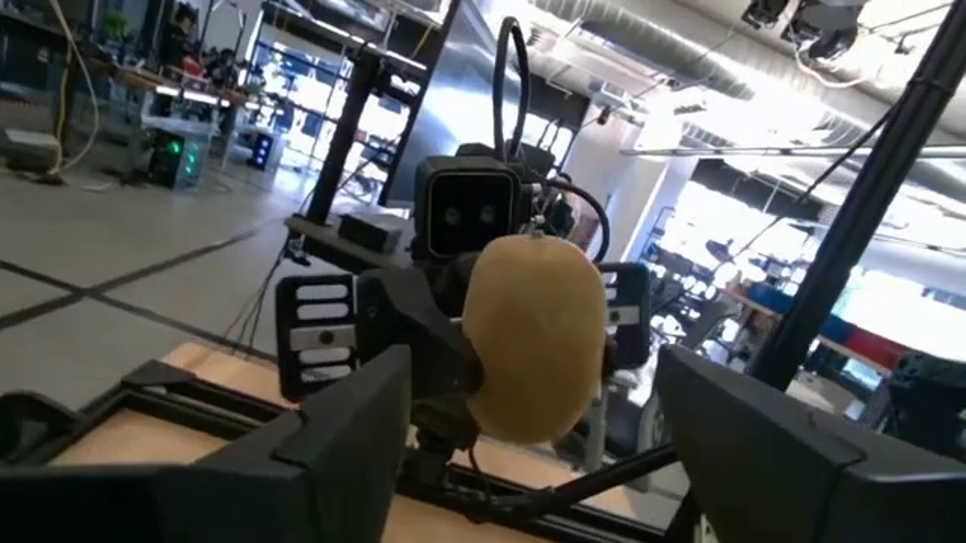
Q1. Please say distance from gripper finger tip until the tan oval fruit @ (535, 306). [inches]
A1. About 1.6in.

